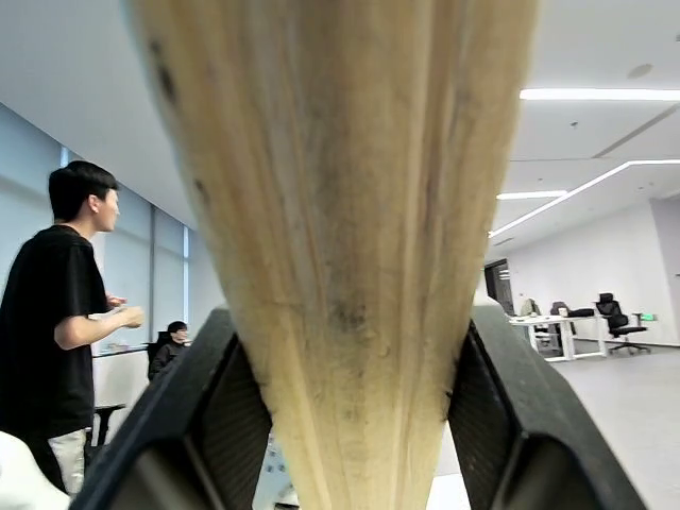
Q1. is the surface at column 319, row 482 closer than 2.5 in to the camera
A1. no

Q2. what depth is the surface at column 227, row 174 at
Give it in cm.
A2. 5 cm

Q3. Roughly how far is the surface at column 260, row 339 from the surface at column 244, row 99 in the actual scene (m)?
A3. 0.04 m

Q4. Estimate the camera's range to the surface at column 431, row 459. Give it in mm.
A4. 87 mm

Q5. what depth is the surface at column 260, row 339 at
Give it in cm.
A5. 6 cm

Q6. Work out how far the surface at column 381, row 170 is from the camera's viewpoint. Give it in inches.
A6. 2 in

